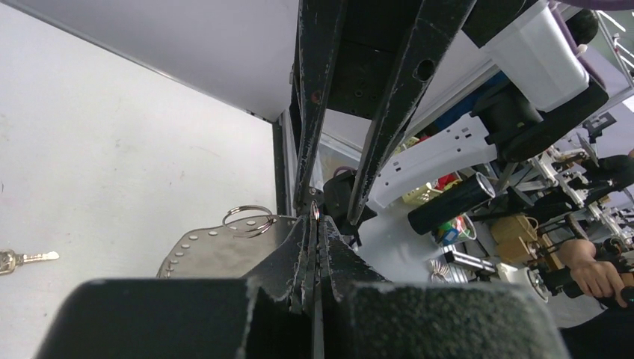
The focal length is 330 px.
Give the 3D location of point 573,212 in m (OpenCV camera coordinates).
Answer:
(2.469, 0.299, 3.146)

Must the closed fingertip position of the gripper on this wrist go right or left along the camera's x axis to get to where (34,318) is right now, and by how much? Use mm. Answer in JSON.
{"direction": "left", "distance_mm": 268}

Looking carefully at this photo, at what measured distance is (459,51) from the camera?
0.654 metres

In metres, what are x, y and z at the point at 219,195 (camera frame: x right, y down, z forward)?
(-0.161, 0.021, 0.514)

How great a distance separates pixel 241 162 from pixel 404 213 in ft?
1.540

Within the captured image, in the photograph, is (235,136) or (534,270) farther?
(534,270)

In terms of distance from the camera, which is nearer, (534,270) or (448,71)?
(448,71)

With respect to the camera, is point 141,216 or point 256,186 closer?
point 141,216

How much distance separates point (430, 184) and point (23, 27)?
2.767 ft

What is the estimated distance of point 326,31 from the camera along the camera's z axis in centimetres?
14.4

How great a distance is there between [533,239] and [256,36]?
363.9 cm

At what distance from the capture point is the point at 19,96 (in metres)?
0.400

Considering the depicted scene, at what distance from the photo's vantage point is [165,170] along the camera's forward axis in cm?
47.5

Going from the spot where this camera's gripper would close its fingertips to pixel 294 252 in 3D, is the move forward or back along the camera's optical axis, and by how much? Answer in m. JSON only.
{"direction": "back", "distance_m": 0.053}

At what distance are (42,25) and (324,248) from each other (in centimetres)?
61.0

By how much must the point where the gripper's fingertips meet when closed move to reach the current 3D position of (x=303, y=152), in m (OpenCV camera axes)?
(-0.007, -0.033, 0.010)

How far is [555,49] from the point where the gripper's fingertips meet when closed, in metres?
0.303

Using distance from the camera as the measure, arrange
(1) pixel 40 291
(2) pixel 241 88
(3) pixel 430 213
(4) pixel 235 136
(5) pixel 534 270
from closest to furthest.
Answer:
1. (1) pixel 40 291
2. (4) pixel 235 136
3. (2) pixel 241 88
4. (3) pixel 430 213
5. (5) pixel 534 270

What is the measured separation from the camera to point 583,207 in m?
3.075

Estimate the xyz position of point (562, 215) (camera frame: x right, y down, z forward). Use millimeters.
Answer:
(2382, 323, 3168)

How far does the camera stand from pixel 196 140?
1.784 feet

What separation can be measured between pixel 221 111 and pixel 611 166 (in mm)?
3656

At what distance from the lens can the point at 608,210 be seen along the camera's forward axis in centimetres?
310.1

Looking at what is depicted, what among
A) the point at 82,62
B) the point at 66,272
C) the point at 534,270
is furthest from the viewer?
the point at 534,270

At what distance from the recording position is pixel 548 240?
3.468 metres

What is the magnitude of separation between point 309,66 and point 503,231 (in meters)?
3.827

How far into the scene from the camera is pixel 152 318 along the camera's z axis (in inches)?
1.24
